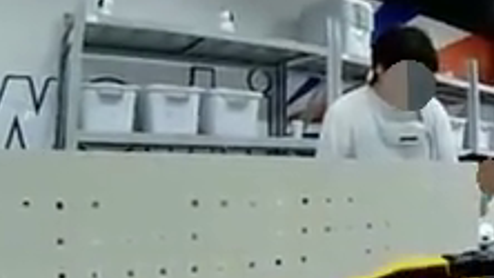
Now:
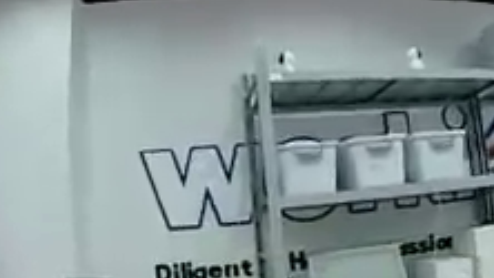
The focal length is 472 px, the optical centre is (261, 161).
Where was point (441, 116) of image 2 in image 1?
[247, 78]
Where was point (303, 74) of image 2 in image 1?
[118, 20]
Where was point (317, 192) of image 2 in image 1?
[113, 130]
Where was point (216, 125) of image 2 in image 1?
[33, 58]
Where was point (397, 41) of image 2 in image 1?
[219, 3]
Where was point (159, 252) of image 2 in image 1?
out of view
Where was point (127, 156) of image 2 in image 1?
out of view
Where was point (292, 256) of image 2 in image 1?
hidden
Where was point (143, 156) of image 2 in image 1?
out of view
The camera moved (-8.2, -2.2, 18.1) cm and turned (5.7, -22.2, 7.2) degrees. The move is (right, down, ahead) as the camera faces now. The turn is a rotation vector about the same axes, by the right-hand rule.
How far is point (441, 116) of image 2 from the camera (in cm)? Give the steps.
Same point in image 1: (247, 78)
Lens distortion: too large to triangulate
Depth: about 287.1 cm
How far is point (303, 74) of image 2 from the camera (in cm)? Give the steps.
Same point in image 1: (118, 20)
Lens distortion: too large to triangulate
Depth: about 213.5 cm
